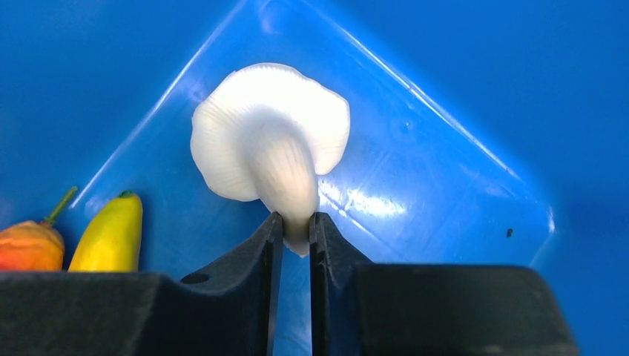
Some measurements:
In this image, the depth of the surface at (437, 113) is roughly 7.6 inches.
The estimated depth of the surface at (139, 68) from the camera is 5.9 inches.
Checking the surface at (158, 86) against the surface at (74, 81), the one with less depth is the surface at (74, 81).
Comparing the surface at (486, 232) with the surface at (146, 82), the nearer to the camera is the surface at (146, 82).
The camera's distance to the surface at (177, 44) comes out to 6.3 inches.
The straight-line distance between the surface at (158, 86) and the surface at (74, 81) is 1.8 inches.
